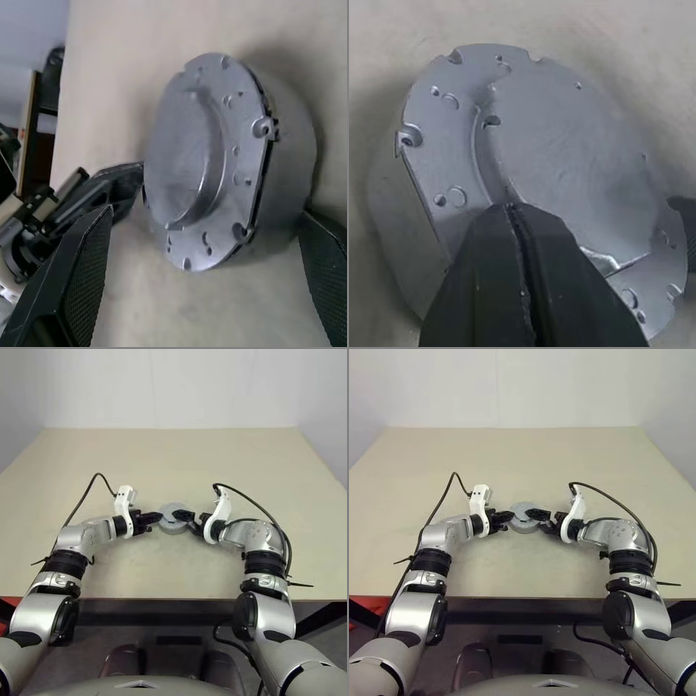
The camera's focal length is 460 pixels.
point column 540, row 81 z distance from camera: 0.141 meters
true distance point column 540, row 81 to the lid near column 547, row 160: 0.029 meters
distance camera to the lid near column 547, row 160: 0.125 meters
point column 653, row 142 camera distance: 0.237 meters
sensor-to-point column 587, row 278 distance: 0.071 meters
